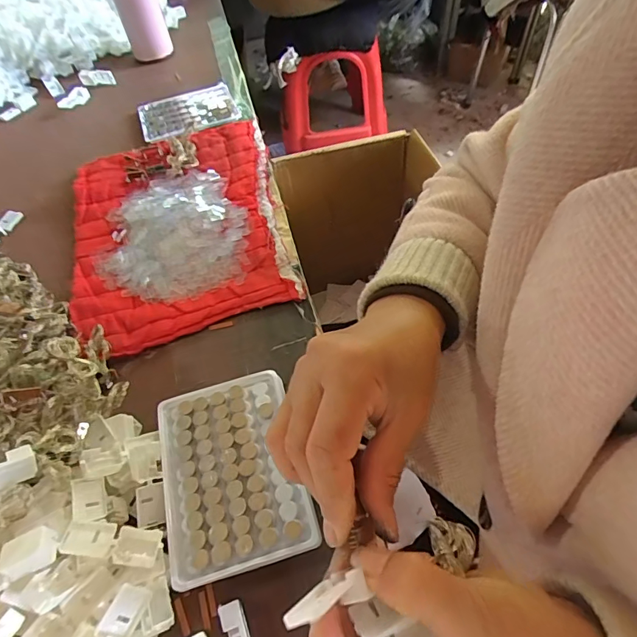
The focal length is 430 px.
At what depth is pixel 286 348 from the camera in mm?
378

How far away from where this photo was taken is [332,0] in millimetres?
1204

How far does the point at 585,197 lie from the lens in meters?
0.179

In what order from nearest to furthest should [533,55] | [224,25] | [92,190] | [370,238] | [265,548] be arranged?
[265,548]
[92,190]
[224,25]
[370,238]
[533,55]

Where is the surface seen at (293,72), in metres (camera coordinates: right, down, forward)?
(-0.076, -0.742, 1.302)

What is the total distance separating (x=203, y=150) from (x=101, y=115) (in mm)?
247

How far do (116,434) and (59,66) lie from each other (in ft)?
2.290

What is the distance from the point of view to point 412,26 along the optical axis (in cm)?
189.9

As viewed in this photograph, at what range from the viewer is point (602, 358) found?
175mm

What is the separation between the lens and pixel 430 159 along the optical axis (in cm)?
99.3

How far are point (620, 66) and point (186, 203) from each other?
1.314ft

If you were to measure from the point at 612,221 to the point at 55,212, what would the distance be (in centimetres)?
56.1

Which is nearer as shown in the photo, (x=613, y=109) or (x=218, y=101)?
(x=613, y=109)

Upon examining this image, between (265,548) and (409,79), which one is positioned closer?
(265,548)

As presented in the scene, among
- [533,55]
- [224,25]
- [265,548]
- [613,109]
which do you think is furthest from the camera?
[533,55]

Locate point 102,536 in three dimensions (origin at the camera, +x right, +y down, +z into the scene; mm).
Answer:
(-131, 132, 262)

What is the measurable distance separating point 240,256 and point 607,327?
0.337 meters

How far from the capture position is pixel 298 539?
27.8cm

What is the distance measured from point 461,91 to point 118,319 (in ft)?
6.093

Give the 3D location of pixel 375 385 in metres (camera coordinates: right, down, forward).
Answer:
(0.026, 0.030, 0.196)

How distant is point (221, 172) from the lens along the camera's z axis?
20.32 inches

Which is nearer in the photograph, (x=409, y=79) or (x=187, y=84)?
(x=187, y=84)

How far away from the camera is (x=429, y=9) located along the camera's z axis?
6.173ft
